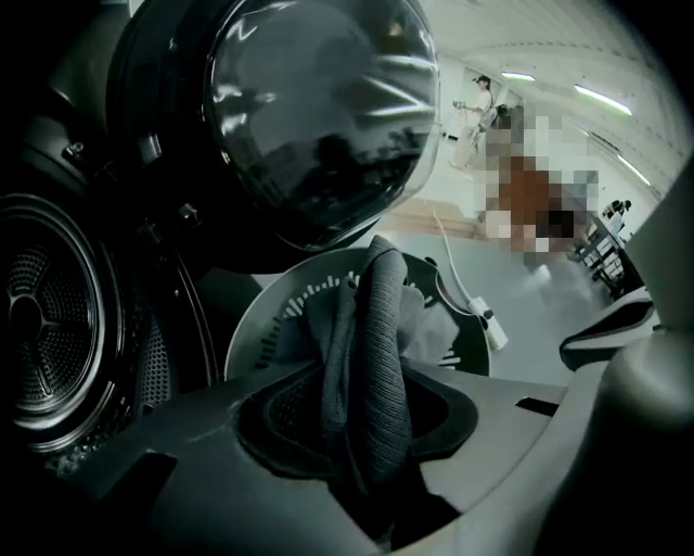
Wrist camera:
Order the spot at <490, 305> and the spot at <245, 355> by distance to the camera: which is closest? spot at <245, 355>
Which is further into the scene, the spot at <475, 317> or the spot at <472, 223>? spot at <472, 223>
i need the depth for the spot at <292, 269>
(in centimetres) 22.4
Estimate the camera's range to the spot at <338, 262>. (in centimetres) 26.5
